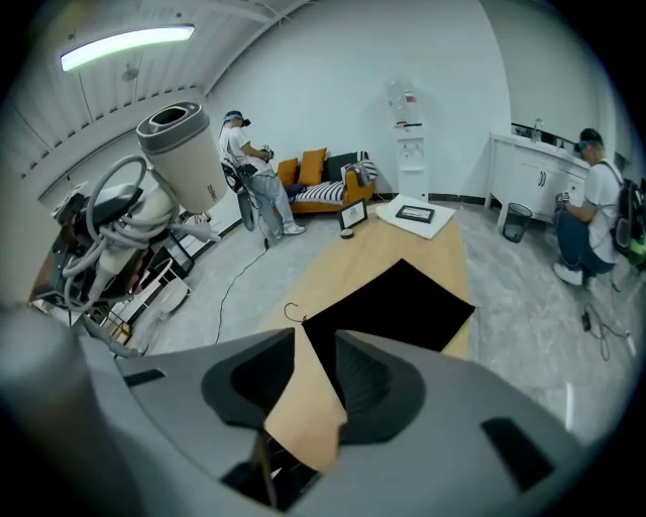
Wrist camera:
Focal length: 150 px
The picture puts the black cloth bag @ [394, 304] at a depth of 13.0 inches.
Behind the spot at pixel [197, 156], at a greater camera distance, sits the spot at pixel [233, 231], by 103.0 inches.
From where the picture was taken, the spot at pixel [399, 254] is about 17.5 inches away.
Measured point to point, the black cloth bag @ [394, 304] and the spot at pixel [213, 191] are 15.8 inches apart.
Depth comparison of the spot at pixel [421, 166] and the spot at pixel [289, 189]: the farther is the spot at pixel [289, 189].
Relative to the camera, the spot at pixel [213, 191] sits at a depth of 5.9 inches.
Relative to the camera, the spot at pixel [437, 151] sits at a depth of 43.4 inches.
